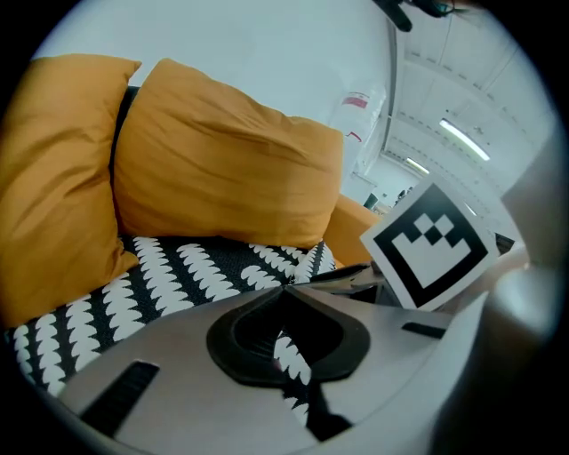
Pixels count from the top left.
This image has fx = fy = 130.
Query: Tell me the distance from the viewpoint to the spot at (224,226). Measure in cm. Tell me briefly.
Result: The spot at (224,226) is at a depth of 22.5cm.
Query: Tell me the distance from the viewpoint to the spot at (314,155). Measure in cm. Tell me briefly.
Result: The spot at (314,155) is at a depth of 23.5cm.
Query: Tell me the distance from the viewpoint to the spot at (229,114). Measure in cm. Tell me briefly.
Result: The spot at (229,114) is at a depth of 15.1cm.
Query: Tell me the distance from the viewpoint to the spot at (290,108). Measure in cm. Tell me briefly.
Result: The spot at (290,108) is at a depth of 50.9cm.
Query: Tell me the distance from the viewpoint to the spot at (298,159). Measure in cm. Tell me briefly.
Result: The spot at (298,159) is at a depth of 22.1cm.
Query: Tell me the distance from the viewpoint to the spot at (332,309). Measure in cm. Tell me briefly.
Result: The spot at (332,309) is at a depth of 6.9cm.
